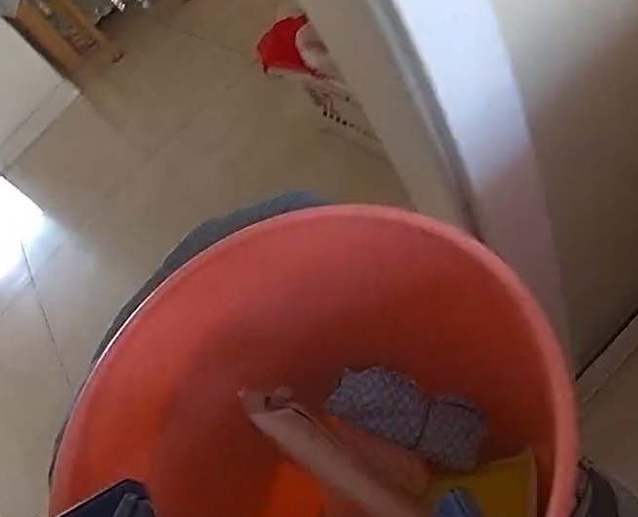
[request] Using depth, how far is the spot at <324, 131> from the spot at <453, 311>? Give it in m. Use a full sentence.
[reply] The spot at <324, 131> and the spot at <453, 311> sit about 0.975 metres from each other.
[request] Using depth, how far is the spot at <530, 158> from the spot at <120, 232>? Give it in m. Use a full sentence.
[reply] The spot at <530, 158> and the spot at <120, 232> sit about 1.169 metres from each other.
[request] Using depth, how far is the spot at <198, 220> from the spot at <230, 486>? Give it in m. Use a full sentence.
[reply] The spot at <198, 220> and the spot at <230, 486> sit about 0.941 metres from each other.
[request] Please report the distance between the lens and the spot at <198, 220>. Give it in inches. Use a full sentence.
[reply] Along the camera's viewing axis, the spot at <198, 220> is 48.1 inches out.
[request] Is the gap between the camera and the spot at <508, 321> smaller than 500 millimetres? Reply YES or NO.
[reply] YES
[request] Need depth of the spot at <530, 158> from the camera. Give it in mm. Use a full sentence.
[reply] The spot at <530, 158> appears at a camera distance of 330 millimetres.
